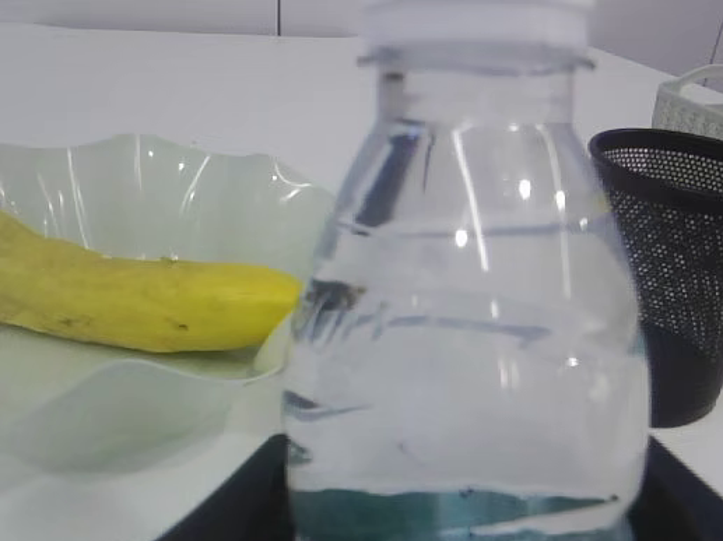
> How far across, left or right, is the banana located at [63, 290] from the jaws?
157 millimeters to the left
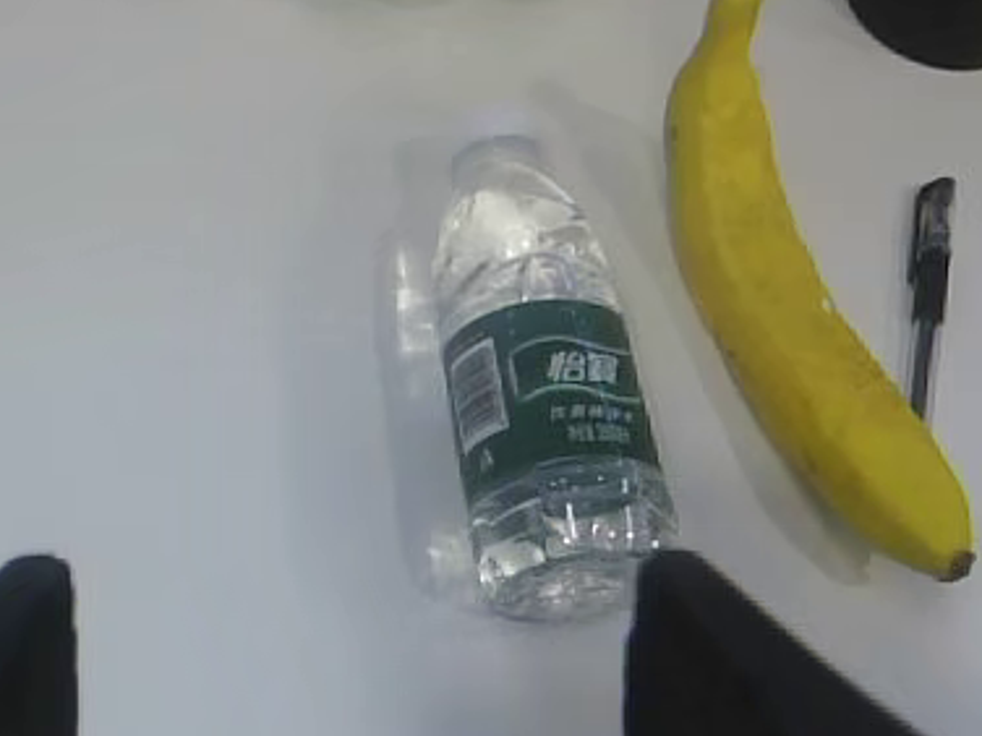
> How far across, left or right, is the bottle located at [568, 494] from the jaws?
63 millimeters to the right
